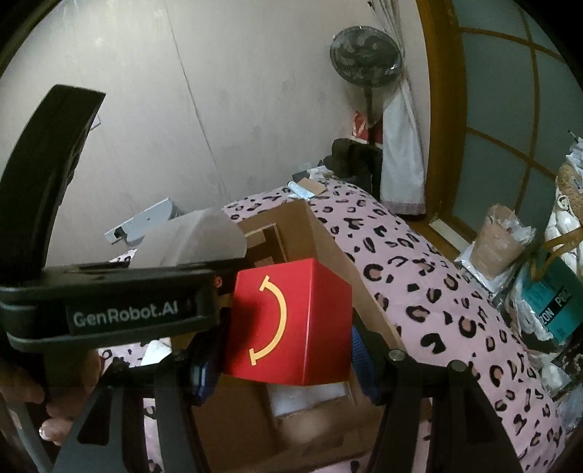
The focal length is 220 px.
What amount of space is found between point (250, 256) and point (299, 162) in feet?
3.724

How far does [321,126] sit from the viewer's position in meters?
1.153

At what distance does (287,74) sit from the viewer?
2.965 feet

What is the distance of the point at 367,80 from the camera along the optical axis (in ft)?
2.609

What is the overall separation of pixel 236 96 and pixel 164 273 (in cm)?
117.1

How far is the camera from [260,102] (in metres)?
0.966

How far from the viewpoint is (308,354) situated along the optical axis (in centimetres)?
7.5

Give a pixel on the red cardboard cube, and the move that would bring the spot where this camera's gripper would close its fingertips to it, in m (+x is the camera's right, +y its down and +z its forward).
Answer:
(292,324), offset (0.001, -0.009, -0.046)

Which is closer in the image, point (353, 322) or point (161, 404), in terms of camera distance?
point (161, 404)

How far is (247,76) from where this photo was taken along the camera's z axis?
2.807 ft

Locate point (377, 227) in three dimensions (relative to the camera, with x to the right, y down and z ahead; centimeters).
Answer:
(18.7, -5.0, 43.5)

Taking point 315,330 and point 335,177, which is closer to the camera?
point 315,330

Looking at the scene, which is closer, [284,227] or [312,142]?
[284,227]

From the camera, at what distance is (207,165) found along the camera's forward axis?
1080 mm

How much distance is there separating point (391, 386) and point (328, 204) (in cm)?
50.0

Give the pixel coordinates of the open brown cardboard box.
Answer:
(328, 262)

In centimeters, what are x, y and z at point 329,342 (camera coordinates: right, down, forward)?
(1.7, 3.7, 8.6)

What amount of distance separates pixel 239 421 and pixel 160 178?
47.13 inches

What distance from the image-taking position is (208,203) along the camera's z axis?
3.988 feet
